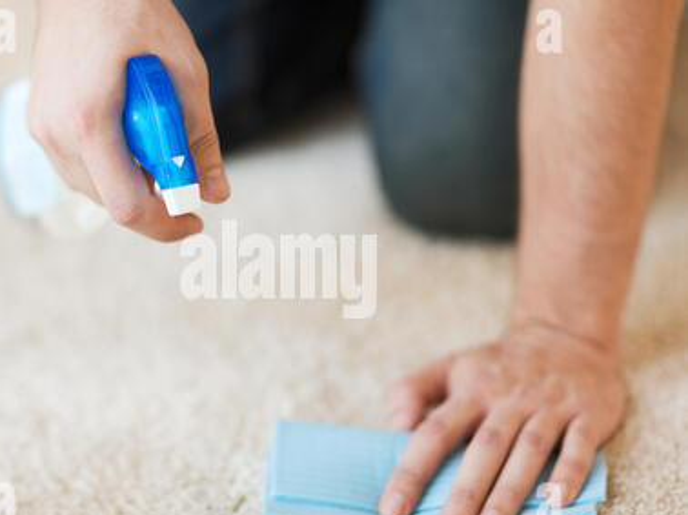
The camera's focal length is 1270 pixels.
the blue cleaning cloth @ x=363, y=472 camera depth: 775mm
